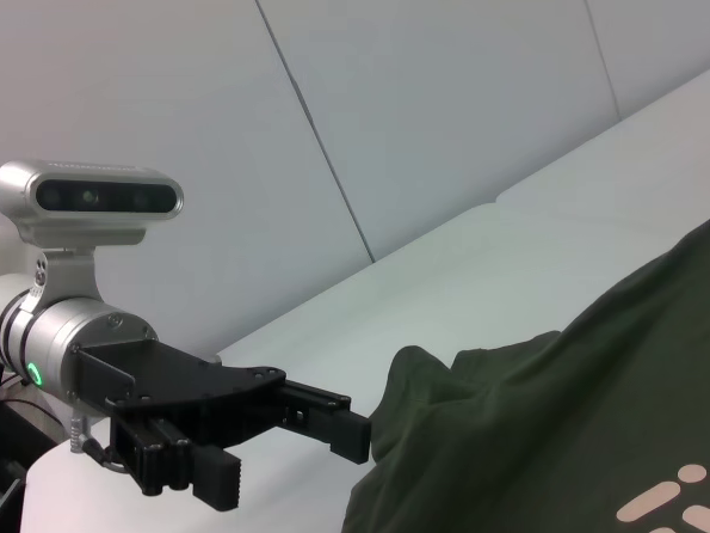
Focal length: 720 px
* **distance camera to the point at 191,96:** 76.7 centimeters
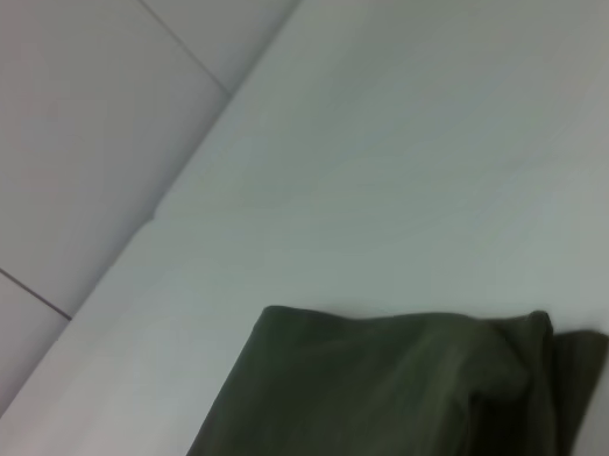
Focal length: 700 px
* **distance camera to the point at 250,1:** 106.8 centimeters
